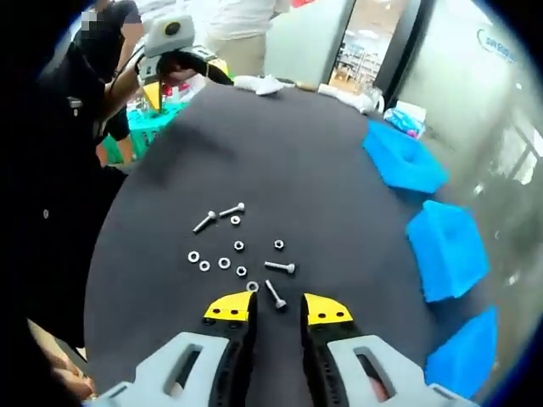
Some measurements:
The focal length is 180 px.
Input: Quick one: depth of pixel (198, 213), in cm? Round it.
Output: Around 16 cm.
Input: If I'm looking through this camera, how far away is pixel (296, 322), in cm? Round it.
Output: Around 12 cm.
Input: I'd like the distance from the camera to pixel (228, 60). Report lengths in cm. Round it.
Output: Around 69 cm.
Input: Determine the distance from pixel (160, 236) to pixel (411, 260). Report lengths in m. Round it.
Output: Around 0.28 m.
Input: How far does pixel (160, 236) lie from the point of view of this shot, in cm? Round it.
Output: Around 14 cm.
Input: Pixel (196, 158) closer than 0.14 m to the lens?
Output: No.
